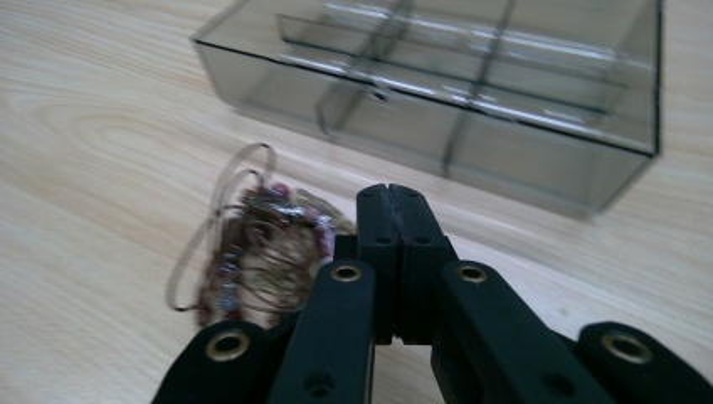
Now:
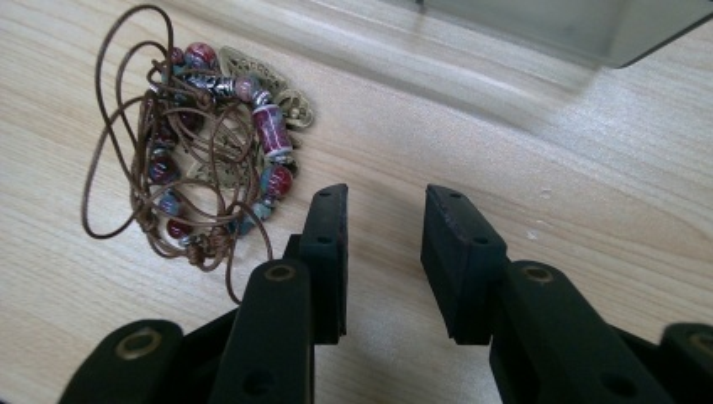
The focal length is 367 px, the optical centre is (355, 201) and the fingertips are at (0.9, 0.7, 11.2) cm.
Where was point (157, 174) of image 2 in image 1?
[225, 272]
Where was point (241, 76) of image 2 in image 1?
[310, 205]
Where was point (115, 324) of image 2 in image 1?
out of view
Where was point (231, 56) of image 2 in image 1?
[302, 193]
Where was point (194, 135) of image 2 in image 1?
[263, 245]
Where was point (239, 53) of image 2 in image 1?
[308, 192]
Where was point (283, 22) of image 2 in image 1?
[341, 177]
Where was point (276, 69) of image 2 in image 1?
[335, 205]
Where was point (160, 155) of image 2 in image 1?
[231, 258]
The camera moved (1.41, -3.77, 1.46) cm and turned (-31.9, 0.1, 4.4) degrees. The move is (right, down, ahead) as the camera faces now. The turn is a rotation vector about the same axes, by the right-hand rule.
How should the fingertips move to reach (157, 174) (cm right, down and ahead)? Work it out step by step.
In image 1: (225, 272)
Lens distortion: small
Corrected for the turn = (225, 272) rotated by (31.9, -0.1, -4.4) degrees = (216, 71)
Shift in y = 71 - 174 = -103 px
Pixels from centre = 71 - 201 = -130 px
Depth = (focal length * move down - pixels from centre * move ahead) / shift = (367 * (-3.77) - (-130) * 1.46) / (-103) = (-1383.59 - (-189.8)) / (-103) = -1193.79 / (-103) = 11.6 cm
Right of the camera = (x - centre x) * depth / focal length = (157 - 355) * 11.6 / 367 = -6.3 cm
Down from the camera = (y - centre y) * depth / focal length = (174 - 201) * 11.6 / 367 = -0.9 cm
Offset = (right, down, depth) - fingertips = (-6.3, -0.9, 11.6) - (0.9, 0.7, 11.2) = (-7.2, -1.6, 0.4) cm
Would the fingertips close on that exact spot? no
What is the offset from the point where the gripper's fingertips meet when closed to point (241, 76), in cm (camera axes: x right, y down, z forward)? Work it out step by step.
In image 1: (310, 205)
Lens distortion: small
Corrected for the turn = (310, 205) rotated by (31.9, -0.1, -4.4) degrees = (293, -17)
Shift in y = -17 - 76 = -93 px
Pixels from centre = -17 - 201 = -218 px
Depth = (focal length * move down - pixels from centre * move ahead) / shift = (367 * (-3.77) - (-218) * 1.46) / (-93) = (-1383.59 - (-318.28)) / (-93) = -1065.31 / (-93) = 11.5 cm
Right of the camera = (x - centre x) * depth / focal length = (241 - 355) * 11.5 / 367 = -3.6 cm
Down from the camera = (y - centre y) * depth / focal length = (76 - 201) * 11.5 / 367 = -3.9 cm
Offset = (right, down, depth) - fingertips = (-3.6, -3.9, 11.5) - (0.9, 0.7, 11.2) = (-4.5, -4.6, 0.3) cm
Would the fingertips close on that exact spot? no
